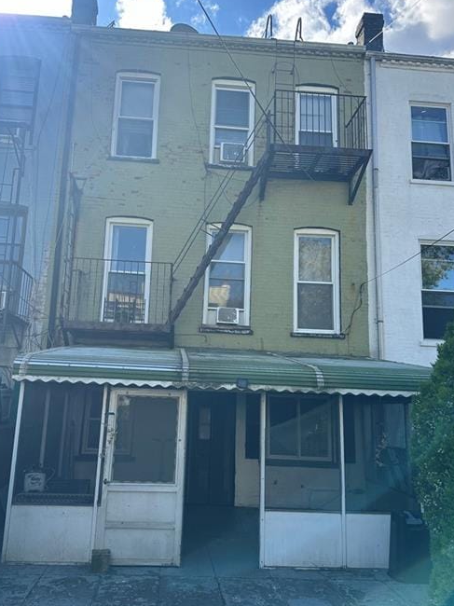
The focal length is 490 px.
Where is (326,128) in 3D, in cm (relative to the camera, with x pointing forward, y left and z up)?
(1046, -207, 363)

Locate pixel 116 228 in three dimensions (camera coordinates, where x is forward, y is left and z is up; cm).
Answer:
(970, 217, 145)

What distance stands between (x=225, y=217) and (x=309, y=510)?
5534 millimetres

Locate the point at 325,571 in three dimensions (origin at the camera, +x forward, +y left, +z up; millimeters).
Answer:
(6738, -1352, -3675)

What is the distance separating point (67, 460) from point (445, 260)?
27.4 ft

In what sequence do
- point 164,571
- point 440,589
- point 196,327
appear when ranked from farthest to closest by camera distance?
1. point 196,327
2. point 164,571
3. point 440,589

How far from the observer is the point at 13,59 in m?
10.1

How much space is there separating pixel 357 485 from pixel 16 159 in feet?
30.0

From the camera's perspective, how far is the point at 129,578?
607 centimetres

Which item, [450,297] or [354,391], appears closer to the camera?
[354,391]

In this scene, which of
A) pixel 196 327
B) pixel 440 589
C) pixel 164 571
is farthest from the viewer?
pixel 196 327

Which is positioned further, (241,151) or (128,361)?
(241,151)

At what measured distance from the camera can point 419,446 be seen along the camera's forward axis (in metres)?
4.62

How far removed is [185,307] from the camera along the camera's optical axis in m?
9.29

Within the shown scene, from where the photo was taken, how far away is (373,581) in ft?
21.1

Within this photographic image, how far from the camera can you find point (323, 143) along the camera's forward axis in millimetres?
10404

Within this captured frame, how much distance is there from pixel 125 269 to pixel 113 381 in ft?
11.4

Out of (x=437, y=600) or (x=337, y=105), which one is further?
(x=337, y=105)

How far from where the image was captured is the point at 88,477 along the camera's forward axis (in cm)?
903

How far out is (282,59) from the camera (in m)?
10.6

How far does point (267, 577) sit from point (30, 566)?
3.09 meters

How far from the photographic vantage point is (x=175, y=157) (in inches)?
392

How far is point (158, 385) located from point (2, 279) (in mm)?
4455
